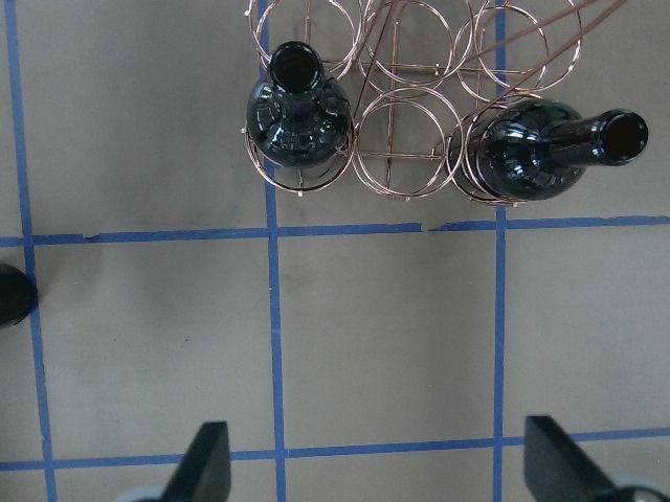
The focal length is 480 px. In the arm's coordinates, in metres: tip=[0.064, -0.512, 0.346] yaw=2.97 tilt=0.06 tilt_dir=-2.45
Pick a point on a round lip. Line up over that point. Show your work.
Round lip: at (296, 49)
Where the gripper would land: (337, 291)
Error right in the picture ≈ -0.026 m
Error up in the picture ≈ 0.154 m
Picture right, in the arm's axes = (cos(yaw), sin(yaw)) = (cos(2.97), sin(2.97)) = (-0.985, 0.171)
Picture up, in the arm's axes = (-sin(yaw), cos(yaw)) = (-0.171, -0.985)
Move = error right × picture right + error up × picture up = -0.026 × (-0.985, 0.171) + 0.154 × (-0.171, -0.985) = (-0.001, -0.156) m
Goal = tip + move = (0.064, -0.512) + (-0.001, -0.156) = (0.063, -0.668) m
Length of the move = √((-0.001)² + (-0.156)²) = 0.156 m
Lined up to begin with (within 0.02 m)? 0.156 ≥ 0.02, so no
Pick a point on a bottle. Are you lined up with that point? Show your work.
Bottle: at (298, 115)
Where the gripper would land: (337, 291)
Error right in the picture ≈ -0.027 m
Error up in the picture ≈ 0.133 m
Picture right, in the arm's axes = (cos(yaw), sin(yaw)) = (cos(2.97), sin(2.97)) = (-0.985, 0.171)
Picture up, in the arm's axes = (-sin(yaw), cos(yaw)) = (-0.171, -0.985)
Move = error right × picture right + error up × picture up = -0.027 × (-0.985, 0.171) + 0.133 × (-0.171, -0.985) = (0.004, -0.136) m
Goal = tip + move = (0.064, -0.512) + (0.004, -0.136) = (0.068, -0.648) m
Length of the move = √(0.004² + (-0.136)²) = 0.136 m
Lined up (within 0.02 m)? 0.136 ≥ 0.02, so no
